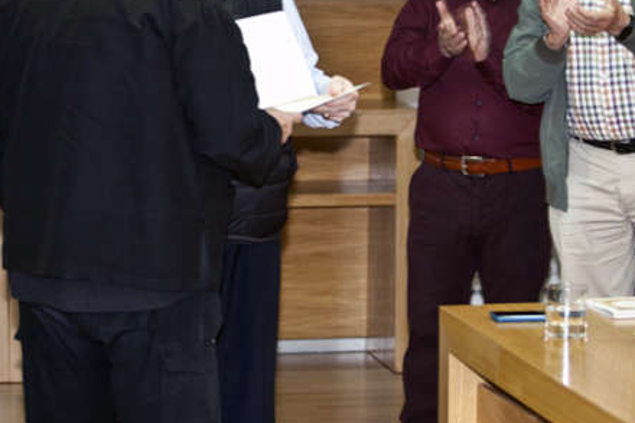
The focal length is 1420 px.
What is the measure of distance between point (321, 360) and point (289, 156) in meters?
2.89

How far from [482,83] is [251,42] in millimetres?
1138

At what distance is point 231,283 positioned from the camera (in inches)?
140

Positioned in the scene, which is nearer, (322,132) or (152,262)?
(152,262)

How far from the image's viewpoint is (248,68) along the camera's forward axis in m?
2.75

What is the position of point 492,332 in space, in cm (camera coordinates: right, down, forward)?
(36, 25, 294)

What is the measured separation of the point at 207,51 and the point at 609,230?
5.68ft

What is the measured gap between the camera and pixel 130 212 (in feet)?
8.59

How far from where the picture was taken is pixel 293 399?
215 inches

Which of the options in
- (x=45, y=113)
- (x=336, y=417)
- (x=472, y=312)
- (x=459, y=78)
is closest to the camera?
(x=45, y=113)

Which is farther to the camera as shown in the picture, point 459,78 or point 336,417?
point 336,417

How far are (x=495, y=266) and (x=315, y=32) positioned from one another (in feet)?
7.19

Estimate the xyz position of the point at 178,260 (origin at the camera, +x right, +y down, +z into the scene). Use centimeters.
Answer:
(-26, 9, 267)

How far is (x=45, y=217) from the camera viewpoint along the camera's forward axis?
263 centimetres

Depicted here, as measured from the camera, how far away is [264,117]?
2793mm

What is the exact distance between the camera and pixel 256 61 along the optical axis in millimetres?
3272

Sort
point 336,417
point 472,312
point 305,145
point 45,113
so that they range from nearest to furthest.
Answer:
1. point 45,113
2. point 472,312
3. point 336,417
4. point 305,145

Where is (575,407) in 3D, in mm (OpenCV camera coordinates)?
(448, 341, 2462)

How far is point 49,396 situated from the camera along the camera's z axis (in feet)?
9.10

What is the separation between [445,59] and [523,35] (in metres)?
0.30

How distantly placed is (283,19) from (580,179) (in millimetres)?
1084

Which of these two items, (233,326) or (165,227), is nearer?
(165,227)

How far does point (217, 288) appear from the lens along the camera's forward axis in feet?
9.30
